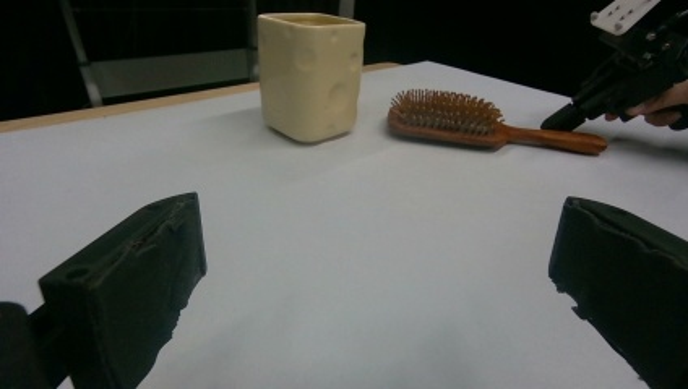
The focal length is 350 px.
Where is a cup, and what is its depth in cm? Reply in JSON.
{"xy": [309, 42], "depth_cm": 30.0}
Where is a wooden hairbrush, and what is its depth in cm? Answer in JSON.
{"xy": [435, 115], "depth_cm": 36.8}
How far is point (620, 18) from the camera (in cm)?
33.5
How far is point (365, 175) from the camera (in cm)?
31.5
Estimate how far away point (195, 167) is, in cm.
30.8
